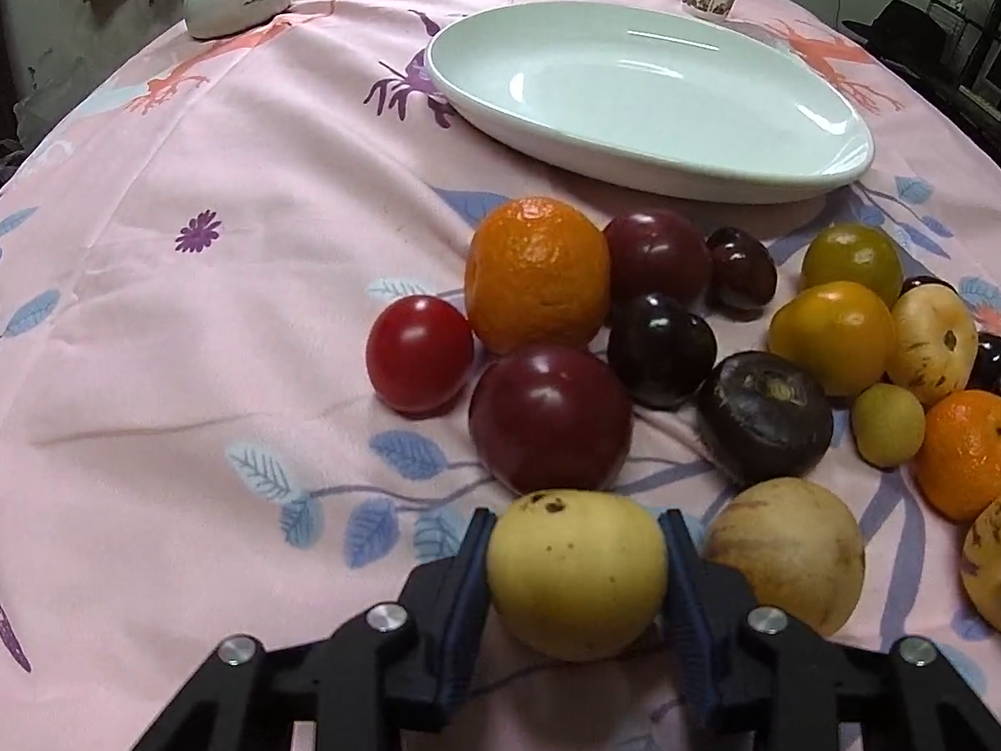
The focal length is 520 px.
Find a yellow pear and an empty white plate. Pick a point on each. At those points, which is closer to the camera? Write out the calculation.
Yellow pear: pixel (576, 584), depth ≈ 8.8 cm
Empty white plate: pixel (660, 104), depth ≈ 26.1 cm
Compare the depths: 8.8 < 26.1
Closer to the camera: yellow pear
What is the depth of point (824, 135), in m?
0.258
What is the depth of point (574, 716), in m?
0.093
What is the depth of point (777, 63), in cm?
29.2
